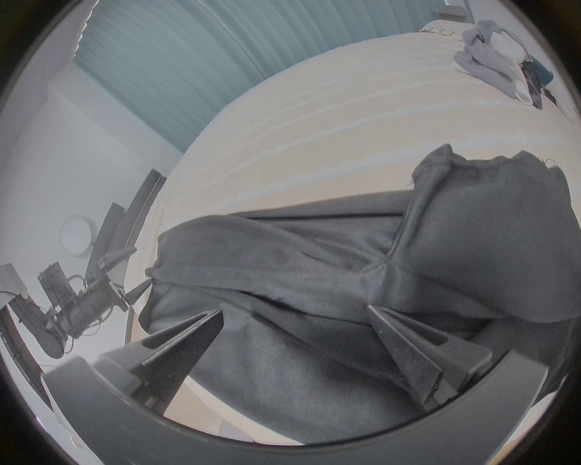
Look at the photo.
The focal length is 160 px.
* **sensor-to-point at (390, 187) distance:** 0.109 meters
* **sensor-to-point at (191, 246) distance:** 0.207 meters
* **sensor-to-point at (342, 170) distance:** 0.143 meters
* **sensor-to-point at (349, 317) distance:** 0.091 meters
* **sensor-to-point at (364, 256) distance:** 0.094 meters
